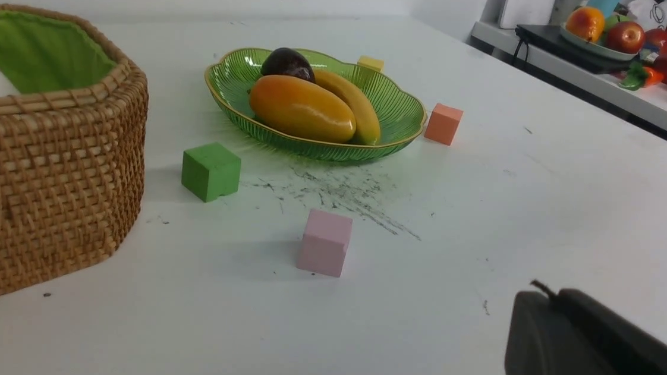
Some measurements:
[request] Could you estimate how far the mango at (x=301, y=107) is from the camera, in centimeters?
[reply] 54.9 cm
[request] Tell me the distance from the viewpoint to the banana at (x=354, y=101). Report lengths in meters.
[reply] 0.594 m
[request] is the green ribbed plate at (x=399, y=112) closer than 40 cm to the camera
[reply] no
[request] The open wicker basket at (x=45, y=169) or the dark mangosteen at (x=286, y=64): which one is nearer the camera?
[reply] the open wicker basket
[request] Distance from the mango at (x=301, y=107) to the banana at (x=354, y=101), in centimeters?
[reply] 7.3 cm
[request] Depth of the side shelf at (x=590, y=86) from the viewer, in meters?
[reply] 1.174 m
